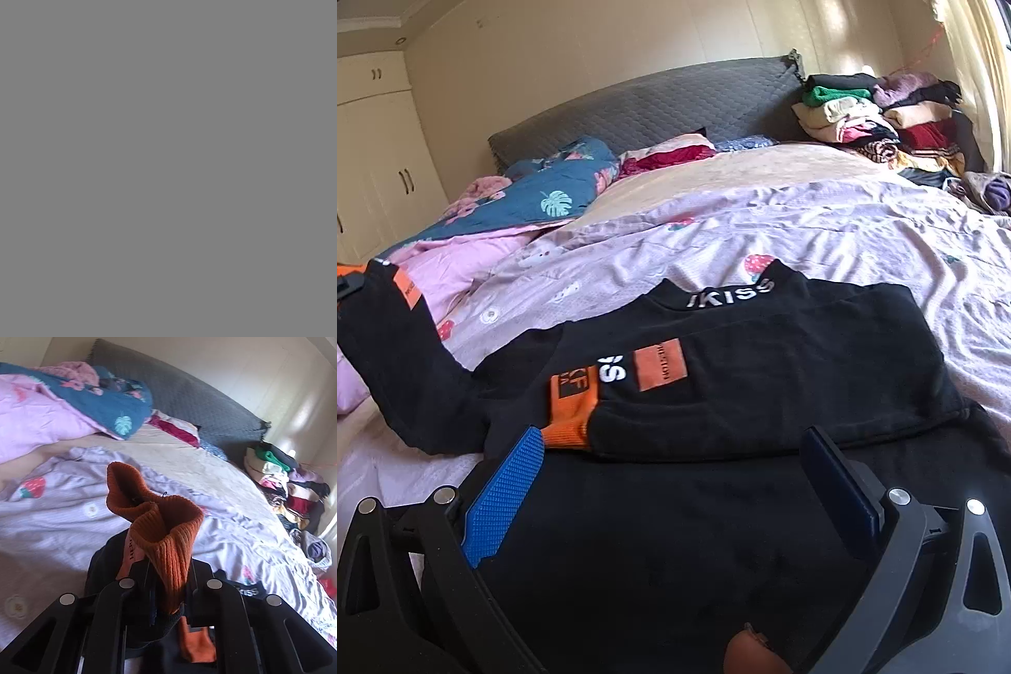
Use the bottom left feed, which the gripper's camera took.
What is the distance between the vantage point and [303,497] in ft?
5.274

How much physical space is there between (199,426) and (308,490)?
1.327 metres

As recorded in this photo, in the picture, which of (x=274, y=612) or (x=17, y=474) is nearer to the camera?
(x=274, y=612)

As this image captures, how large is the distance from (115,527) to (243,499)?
2.878 ft

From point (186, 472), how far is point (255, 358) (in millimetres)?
1936

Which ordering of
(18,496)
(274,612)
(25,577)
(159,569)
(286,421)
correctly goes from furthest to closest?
1. (286,421)
2. (18,496)
3. (25,577)
4. (159,569)
5. (274,612)

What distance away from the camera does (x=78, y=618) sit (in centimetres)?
6.2

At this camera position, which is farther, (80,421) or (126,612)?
(80,421)

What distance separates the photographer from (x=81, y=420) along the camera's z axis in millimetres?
624

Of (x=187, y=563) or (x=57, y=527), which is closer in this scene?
(x=187, y=563)

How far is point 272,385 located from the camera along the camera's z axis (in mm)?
1754

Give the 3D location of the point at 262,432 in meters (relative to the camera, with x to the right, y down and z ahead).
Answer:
(1.055, -0.814, 1.865)

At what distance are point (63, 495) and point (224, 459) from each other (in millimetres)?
1659

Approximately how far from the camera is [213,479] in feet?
3.504

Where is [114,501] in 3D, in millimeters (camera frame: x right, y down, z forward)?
(-38, -2, 130)

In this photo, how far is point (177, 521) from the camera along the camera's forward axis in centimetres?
11.8

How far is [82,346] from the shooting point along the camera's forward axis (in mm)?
1463

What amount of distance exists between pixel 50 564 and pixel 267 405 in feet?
8.257

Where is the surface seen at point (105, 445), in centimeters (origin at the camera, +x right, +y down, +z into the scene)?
(-26.2, -24.7, 74.1)

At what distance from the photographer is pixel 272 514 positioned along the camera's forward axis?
110.3cm

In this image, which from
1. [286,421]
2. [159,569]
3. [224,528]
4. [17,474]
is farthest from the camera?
[286,421]

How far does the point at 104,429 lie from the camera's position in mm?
745

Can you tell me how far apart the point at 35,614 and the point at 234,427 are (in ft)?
6.945
